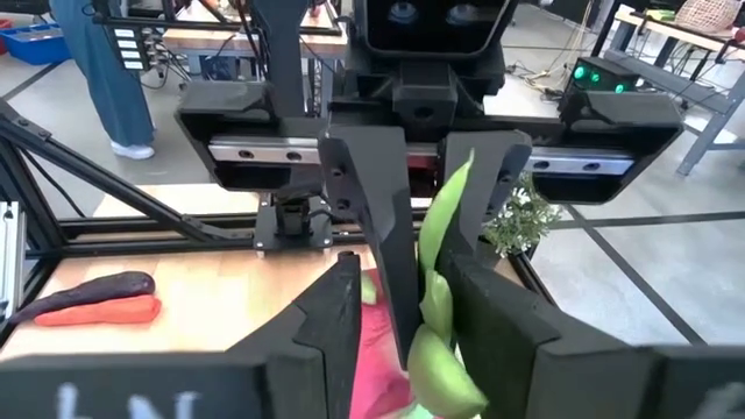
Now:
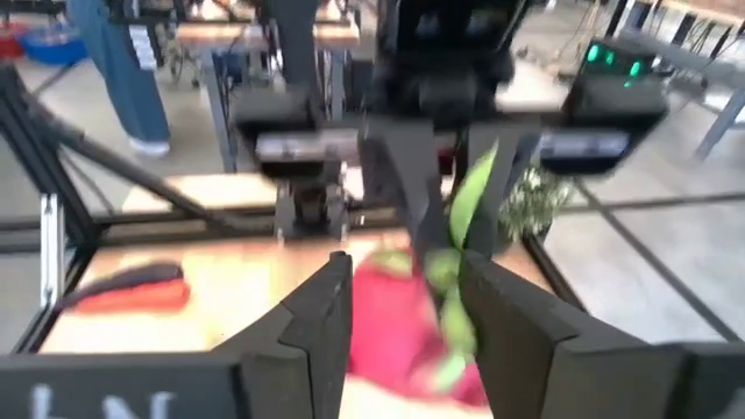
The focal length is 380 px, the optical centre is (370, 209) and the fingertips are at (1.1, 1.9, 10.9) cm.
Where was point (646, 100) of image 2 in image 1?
[655, 112]
